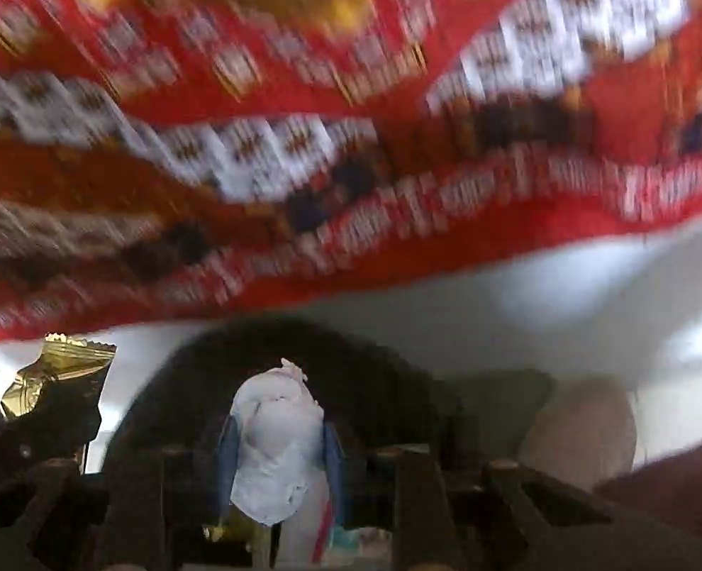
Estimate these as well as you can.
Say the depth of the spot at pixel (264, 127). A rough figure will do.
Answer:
0.18 m
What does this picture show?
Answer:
A gripper holds a crumpled white item near a shiny gold wrapper, with a red patterned cloth across the top and a dark rounded shape behind.
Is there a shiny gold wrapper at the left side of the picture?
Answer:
Yes, there is.
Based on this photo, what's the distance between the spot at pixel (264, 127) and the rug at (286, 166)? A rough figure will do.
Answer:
0.02 m
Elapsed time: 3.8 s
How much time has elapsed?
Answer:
3.8 seconds
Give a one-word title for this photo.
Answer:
Gripping
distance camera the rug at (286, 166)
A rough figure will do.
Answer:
0.20 m
